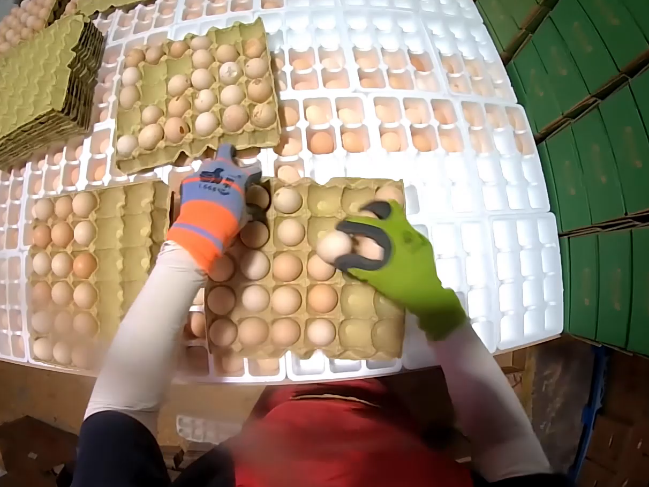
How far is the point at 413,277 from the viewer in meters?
0.345

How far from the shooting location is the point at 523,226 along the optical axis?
1.759 feet

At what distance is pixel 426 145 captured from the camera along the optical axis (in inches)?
22.55

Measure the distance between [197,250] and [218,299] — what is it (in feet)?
0.493

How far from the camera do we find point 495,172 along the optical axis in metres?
0.549

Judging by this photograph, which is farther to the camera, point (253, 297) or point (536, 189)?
point (536, 189)

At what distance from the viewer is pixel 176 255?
312mm

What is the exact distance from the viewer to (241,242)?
465 mm

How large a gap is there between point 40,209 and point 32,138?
0.179 m

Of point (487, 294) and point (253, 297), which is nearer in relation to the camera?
point (253, 297)

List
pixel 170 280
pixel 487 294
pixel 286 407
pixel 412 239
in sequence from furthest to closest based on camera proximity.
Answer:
pixel 487 294
pixel 286 407
pixel 412 239
pixel 170 280

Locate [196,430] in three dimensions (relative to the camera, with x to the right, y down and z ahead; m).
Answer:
(-0.533, 0.818, 1.178)

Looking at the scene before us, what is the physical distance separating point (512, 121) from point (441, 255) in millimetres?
363

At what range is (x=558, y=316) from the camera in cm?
52.3

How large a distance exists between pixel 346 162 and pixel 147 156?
13.39 inches

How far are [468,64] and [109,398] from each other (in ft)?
2.779

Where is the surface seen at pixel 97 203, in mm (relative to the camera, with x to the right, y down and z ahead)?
(-346, -64, 415)

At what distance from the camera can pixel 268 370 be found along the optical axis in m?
0.498

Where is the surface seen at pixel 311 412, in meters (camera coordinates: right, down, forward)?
(-0.014, 0.242, 0.428)

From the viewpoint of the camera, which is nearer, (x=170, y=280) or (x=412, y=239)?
(x=170, y=280)

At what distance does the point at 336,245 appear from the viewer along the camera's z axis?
0.407 meters

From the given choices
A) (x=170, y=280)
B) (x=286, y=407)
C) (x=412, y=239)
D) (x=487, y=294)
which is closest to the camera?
(x=170, y=280)

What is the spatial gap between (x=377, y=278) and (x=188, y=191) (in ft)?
0.777
